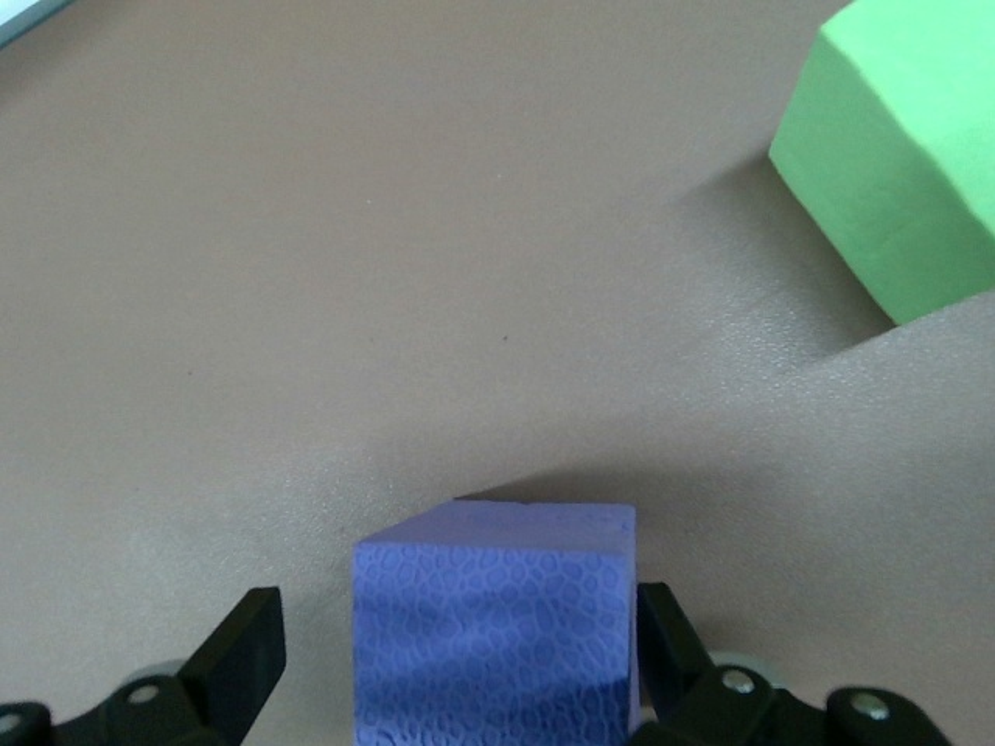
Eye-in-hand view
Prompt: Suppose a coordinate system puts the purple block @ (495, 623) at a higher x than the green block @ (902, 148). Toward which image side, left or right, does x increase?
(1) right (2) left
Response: 2

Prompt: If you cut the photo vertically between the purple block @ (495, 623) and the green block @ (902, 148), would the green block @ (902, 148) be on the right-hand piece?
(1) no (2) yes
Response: 2

